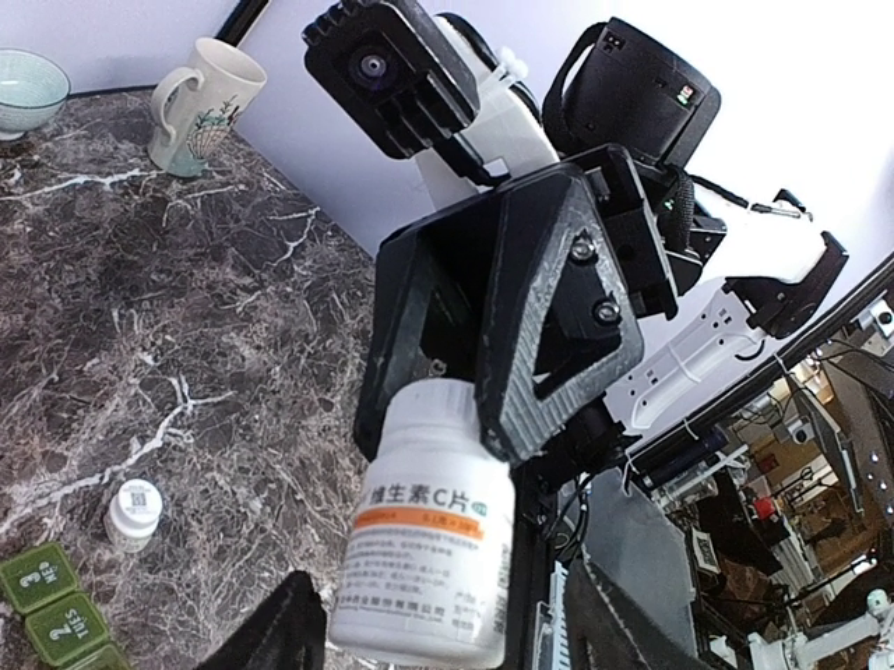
Would the translucent green organizer at (66, 628) be right of centre in a horizontally flipped copy of this image?

yes

Which half of the frame is the better place to drop a tool that must not touch the small bottle at (134, 508), left or right?

right

Is the gripper's left side, from the camera's view, the side facing the small bottle at (134, 508)?

yes

